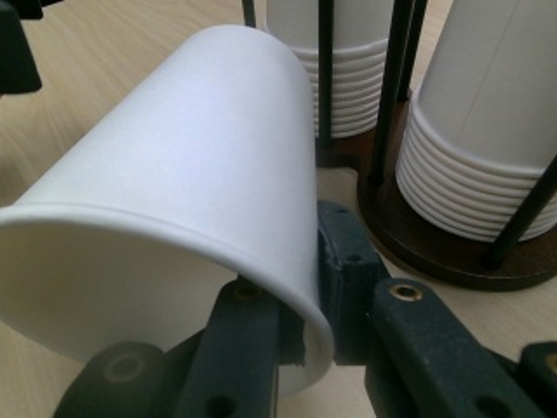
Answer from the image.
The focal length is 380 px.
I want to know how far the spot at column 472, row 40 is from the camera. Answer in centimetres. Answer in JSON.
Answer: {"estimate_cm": 12.4}
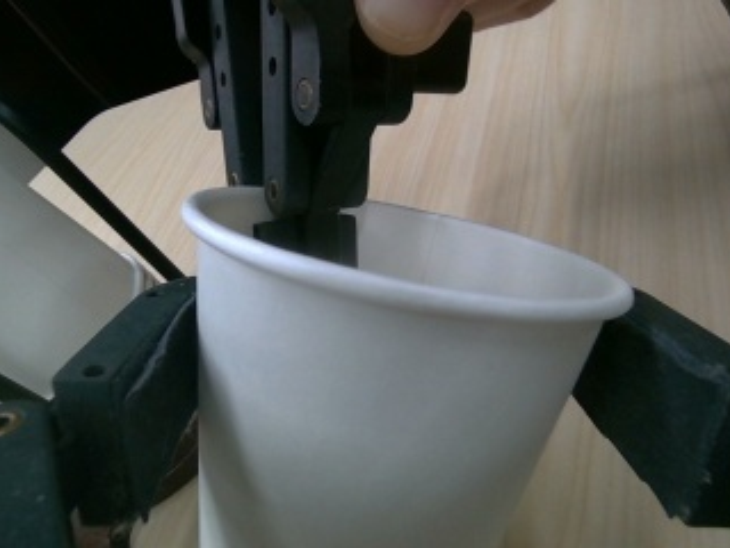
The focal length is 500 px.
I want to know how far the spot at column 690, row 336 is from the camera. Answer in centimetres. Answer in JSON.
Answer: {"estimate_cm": 7.2}
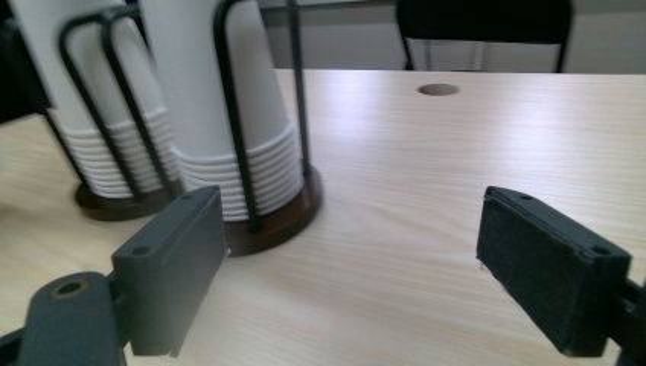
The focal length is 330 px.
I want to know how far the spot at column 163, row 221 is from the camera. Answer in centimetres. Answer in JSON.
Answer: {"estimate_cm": 7.8}
